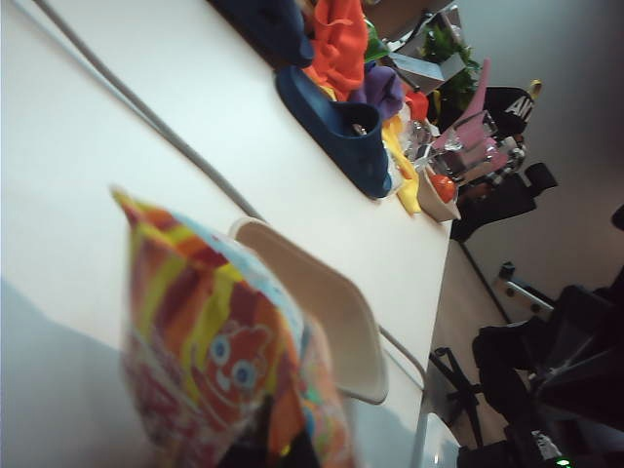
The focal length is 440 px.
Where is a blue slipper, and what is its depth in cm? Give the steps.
Pixel: (336, 132)
Edges: (293, 66), (389, 176)
Apparent span = sqrt((389 - 293)^2 + (176 - 66)^2) = 146 px
Physical span: about 23.1 cm
Distance from the camera = focal length * physical span / apparent span = 440 * 23.1 / 146 = 69.6 cm
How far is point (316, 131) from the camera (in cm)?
63.9
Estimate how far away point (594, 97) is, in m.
4.091
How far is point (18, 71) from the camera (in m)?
0.268
